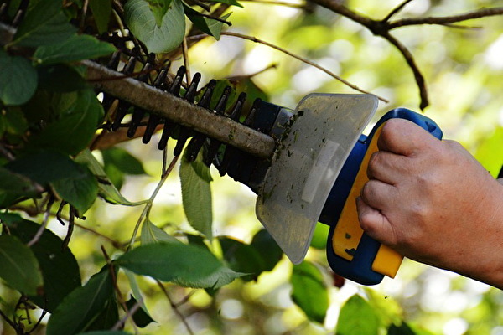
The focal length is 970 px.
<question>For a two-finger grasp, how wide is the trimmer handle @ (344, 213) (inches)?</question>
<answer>2.9 in</answer>
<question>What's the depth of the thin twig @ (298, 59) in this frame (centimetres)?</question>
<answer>90.1 cm</answer>
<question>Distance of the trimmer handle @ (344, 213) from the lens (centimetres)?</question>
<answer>77.4 cm</answer>
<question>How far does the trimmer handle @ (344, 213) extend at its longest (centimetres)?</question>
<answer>13.5 cm</answer>
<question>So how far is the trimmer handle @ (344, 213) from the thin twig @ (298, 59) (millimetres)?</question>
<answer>190 mm</answer>
